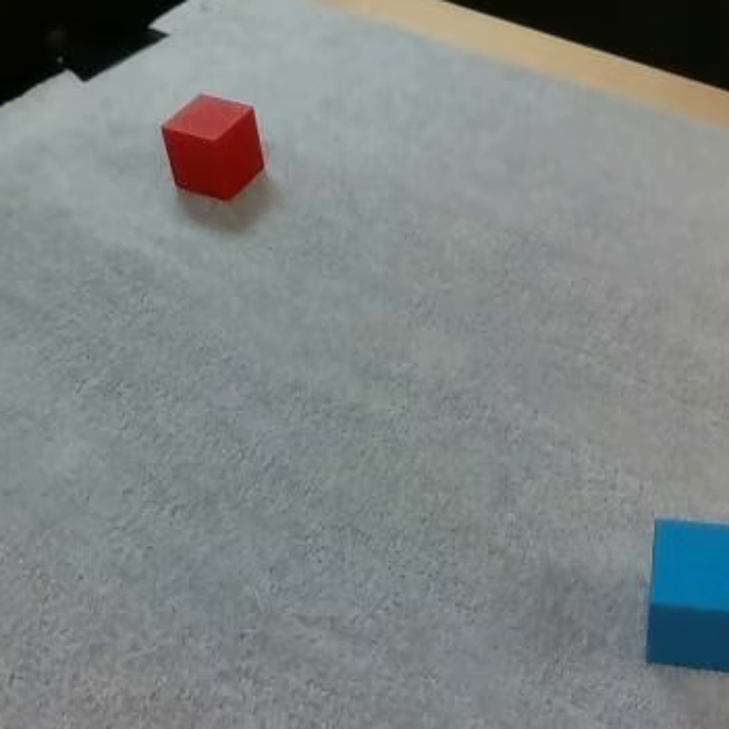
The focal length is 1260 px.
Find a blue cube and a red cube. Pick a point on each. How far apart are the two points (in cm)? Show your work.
Blue cube: pixel (711, 565), depth ≈ 46.7 cm
Red cube: pixel (212, 144), depth ≈ 70.1 cm
Offset across the image ≈ 29.8 cm
Depth offset = 70.1 − 46.7 = 23.4 cm
Distance = √(offset across the image² + depth offset²) = √(29.8² + 23.4²) = 37.9 cm
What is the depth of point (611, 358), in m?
0.602
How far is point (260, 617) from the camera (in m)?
0.520
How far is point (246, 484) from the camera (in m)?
0.573
